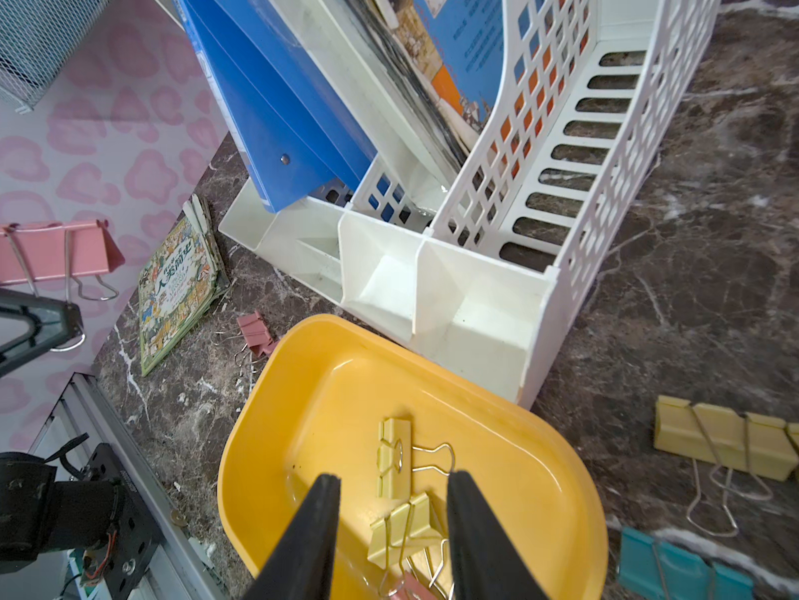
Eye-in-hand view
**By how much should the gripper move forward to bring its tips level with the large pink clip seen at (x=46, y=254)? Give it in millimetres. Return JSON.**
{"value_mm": 82}

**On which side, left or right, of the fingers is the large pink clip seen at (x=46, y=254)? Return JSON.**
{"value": "left"}

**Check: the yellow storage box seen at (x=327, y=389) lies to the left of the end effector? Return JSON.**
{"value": true}

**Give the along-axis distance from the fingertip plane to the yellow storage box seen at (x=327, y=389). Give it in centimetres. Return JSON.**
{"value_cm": 18.5}

